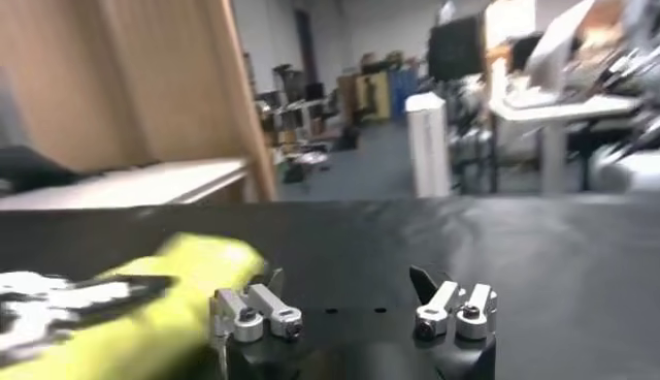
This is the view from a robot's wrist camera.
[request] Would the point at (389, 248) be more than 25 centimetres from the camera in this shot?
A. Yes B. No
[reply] A.
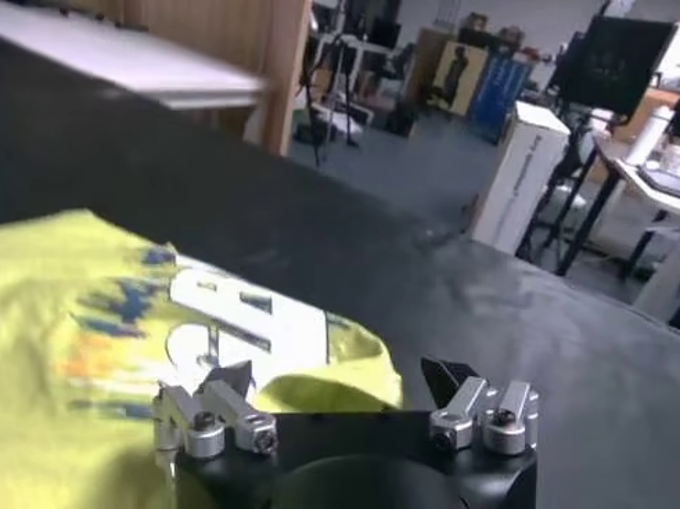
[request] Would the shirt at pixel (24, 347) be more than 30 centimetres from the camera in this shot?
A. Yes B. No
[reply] B.
